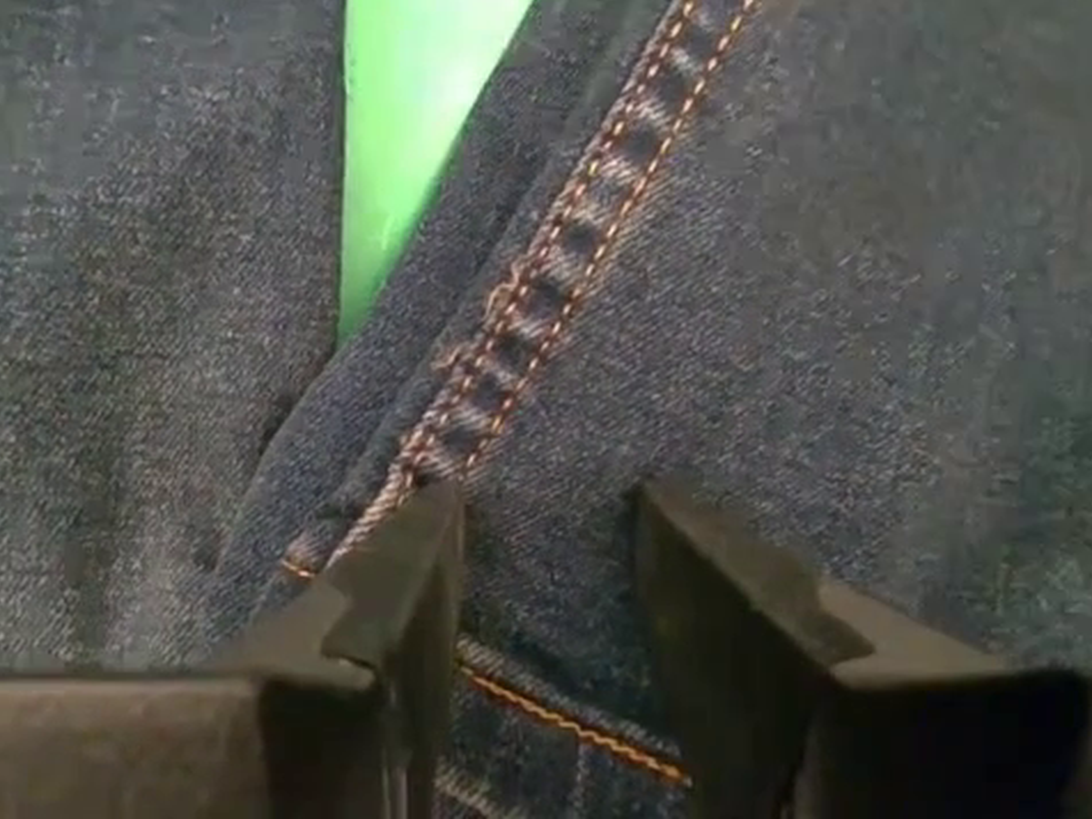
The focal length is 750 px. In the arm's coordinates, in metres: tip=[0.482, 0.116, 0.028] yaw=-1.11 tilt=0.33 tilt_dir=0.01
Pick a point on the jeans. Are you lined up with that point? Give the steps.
Jeans: pixel (836, 269)
Going straight down, the gripper lands at: (532, 523)
Gap right in the image ≈ 0.054 m
Gap up in the image ≈ 0.041 m
Image right, in the arm's axes = (cos(yaw), sin(yaw)) = (cos(-1.11), sin(-1.11)) = (0.445, -0.896)
Image up, in the arm's axes = (-sin(yaw), cos(yaw)) = (0.896, 0.445)
Move = gap right × image right + gap up × image up = 0.054 × (0.445, -0.896) + 0.041 × (0.896, 0.445) = (0.061, -0.030) m
New position = tip + move = (0.482, 0.116) + (0.061, -0.030) = (0.543, 0.086) m
Distance to move = √(0.061² + (-0.030)²) = 0.068 m
Lined up (within 0.02 m)? 0.068 ≥ 0.02, so no
